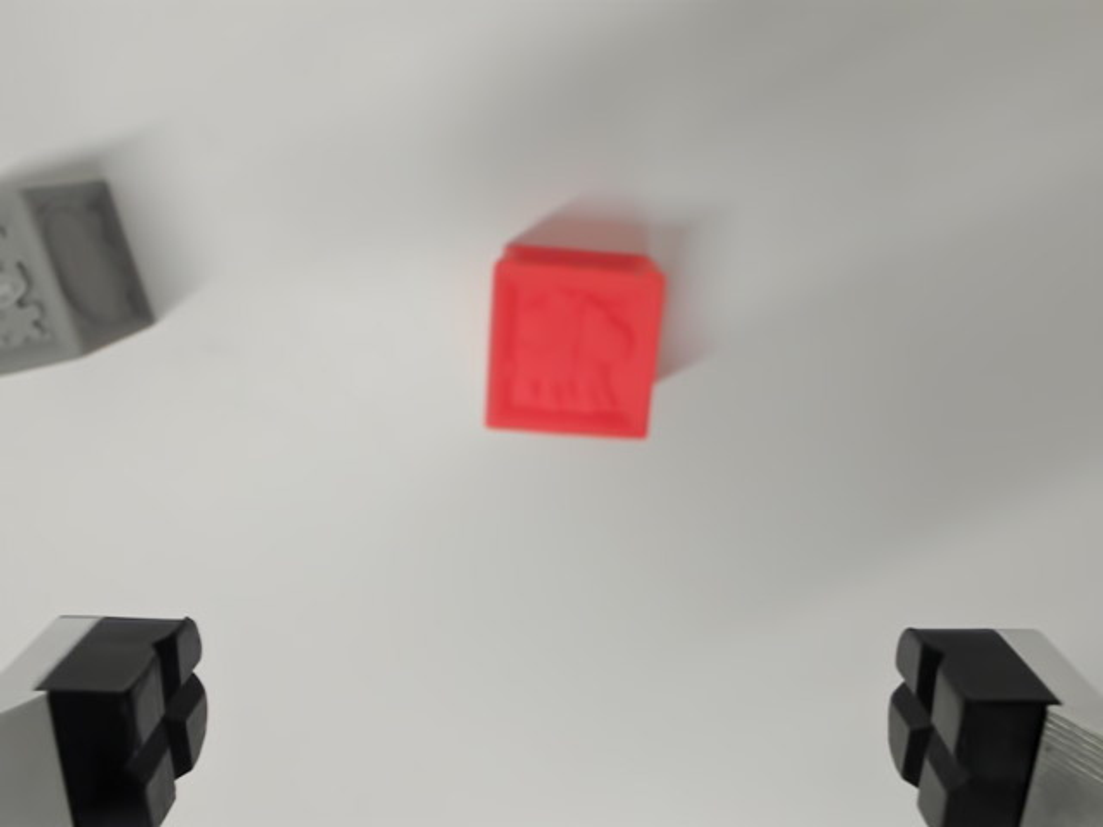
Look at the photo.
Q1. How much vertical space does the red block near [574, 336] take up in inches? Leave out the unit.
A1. 2

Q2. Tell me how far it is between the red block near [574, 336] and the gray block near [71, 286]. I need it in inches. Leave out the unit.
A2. 6

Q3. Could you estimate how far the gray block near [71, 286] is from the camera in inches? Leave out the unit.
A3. 11

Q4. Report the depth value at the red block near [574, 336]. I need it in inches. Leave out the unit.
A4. 11

